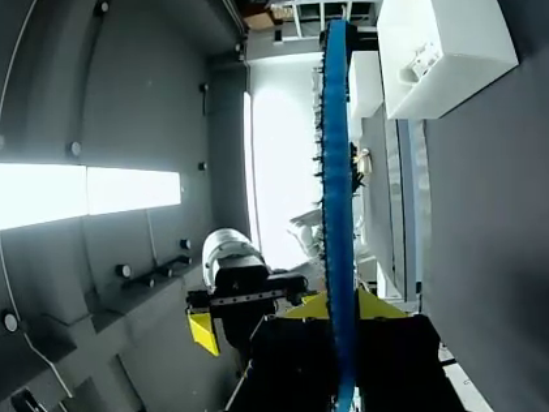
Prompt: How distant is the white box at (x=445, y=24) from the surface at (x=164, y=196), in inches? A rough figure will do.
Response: Approx. 93 in.

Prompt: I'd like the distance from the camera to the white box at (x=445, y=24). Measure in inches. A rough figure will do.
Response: Approx. 10 in.

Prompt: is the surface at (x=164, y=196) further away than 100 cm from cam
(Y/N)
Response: Y.

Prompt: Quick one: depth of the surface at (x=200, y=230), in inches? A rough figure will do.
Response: Approx. 187 in.

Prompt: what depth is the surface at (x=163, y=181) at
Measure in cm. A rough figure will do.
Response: Approx. 228 cm.

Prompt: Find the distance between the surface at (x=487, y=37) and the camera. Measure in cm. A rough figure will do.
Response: Approx. 25 cm.

